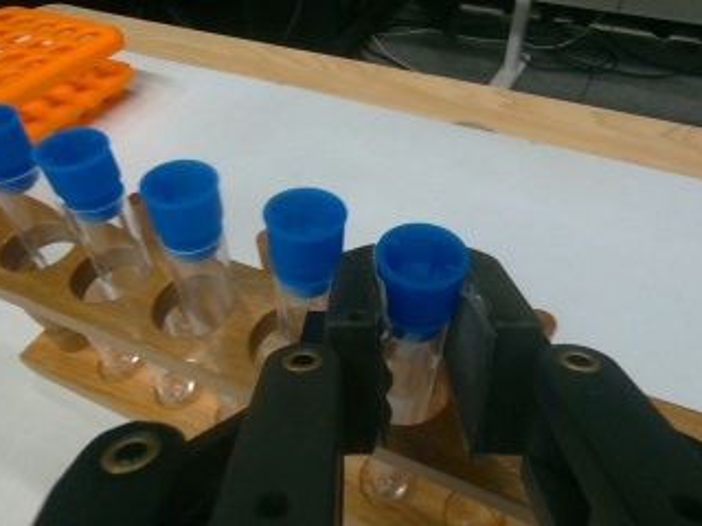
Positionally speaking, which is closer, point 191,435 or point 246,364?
point 246,364

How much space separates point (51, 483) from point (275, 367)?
0.559 feet

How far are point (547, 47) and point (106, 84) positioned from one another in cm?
174.4

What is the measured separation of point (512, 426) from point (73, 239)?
0.139 m

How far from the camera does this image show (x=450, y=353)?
0.088m

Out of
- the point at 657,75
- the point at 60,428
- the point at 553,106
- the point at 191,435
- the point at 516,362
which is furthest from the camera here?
the point at 657,75

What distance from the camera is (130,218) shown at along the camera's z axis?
0.129 meters

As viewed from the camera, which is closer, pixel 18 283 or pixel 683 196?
pixel 18 283

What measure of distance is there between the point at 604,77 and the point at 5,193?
1831 mm

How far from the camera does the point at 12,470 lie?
190 millimetres

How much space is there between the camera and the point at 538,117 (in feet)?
1.213

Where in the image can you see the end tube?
[422,272]

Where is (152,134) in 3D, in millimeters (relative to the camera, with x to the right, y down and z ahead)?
(-141, -91, 342)

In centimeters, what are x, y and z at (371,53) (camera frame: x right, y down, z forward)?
(8.0, -78.7, 178.3)

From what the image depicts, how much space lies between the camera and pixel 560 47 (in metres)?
1.714

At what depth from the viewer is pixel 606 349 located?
0.686ft

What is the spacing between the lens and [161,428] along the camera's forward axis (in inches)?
2.46

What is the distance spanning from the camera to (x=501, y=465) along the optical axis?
82 mm
